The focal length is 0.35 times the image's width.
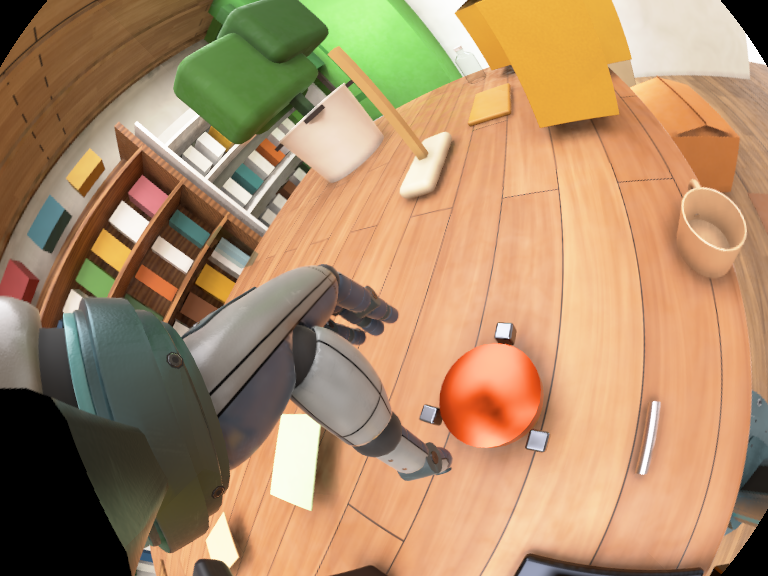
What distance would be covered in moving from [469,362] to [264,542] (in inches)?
22.13

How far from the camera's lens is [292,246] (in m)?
1.027

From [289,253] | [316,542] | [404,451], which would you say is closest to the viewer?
[404,451]

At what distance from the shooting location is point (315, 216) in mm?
1043

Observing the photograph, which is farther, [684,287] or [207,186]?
[207,186]

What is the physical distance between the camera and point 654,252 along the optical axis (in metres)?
0.215

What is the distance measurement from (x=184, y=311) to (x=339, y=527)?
1981mm

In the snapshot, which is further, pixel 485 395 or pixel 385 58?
pixel 385 58

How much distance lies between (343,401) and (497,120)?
794 mm

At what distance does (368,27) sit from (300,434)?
277.3 centimetres

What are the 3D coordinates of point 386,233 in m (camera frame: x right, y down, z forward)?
(0.006, -0.129, 0.623)

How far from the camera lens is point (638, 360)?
18.6cm

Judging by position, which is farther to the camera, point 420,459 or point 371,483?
point 371,483

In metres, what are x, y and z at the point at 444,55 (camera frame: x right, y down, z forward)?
(0.579, -2.226, 1.825)

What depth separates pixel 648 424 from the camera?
14.0 cm

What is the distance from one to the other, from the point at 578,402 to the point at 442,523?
20.8 cm

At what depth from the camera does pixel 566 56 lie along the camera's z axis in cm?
24.9

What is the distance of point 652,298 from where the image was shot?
200 millimetres

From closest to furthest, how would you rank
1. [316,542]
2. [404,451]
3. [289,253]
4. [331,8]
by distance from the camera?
[404,451]
[316,542]
[289,253]
[331,8]

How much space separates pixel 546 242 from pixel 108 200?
240.3 cm

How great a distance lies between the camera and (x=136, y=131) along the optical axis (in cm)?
111.9

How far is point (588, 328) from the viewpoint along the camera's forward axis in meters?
0.246

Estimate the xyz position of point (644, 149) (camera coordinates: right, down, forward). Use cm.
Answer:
(46.7, -24.8, 26.6)
